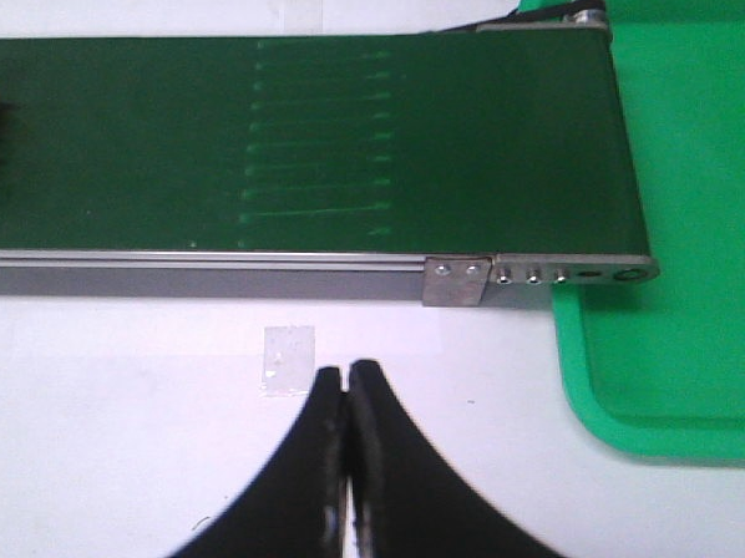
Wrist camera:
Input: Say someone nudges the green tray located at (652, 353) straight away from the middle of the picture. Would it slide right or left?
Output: Right
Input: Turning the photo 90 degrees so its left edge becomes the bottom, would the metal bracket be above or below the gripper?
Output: Above
